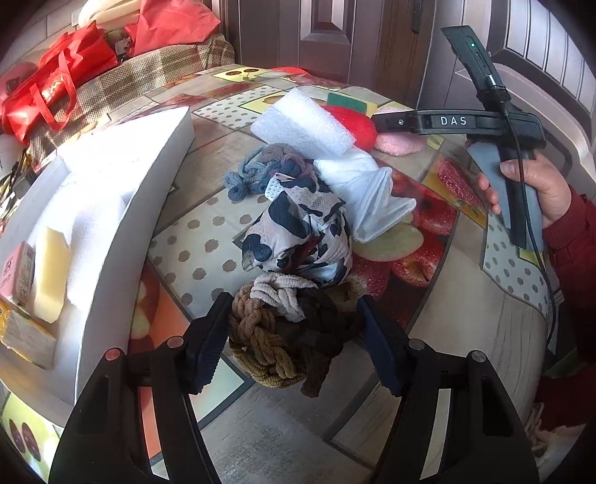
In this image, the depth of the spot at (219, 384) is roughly 95 millimetres.
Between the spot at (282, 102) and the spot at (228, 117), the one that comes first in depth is the spot at (282, 102).
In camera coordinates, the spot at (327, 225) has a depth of 114 millimetres.
